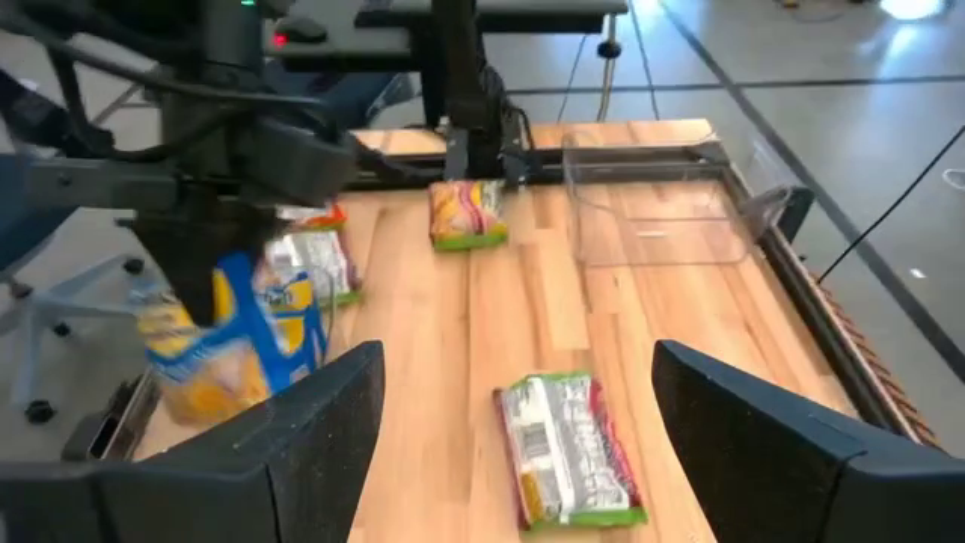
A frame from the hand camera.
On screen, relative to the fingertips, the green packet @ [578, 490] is lower.
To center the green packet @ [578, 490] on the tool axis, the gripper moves 75 millimeters right and 263 millimeters down.
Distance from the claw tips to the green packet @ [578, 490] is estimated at 357 millimeters.
